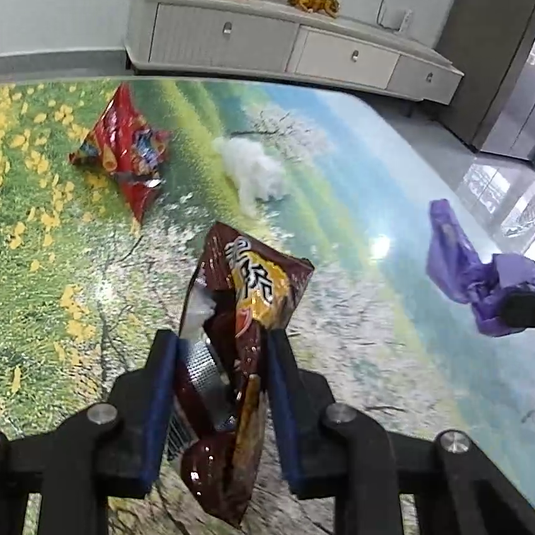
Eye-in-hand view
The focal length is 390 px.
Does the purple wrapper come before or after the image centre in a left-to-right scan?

After

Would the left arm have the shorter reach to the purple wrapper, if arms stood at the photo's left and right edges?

No

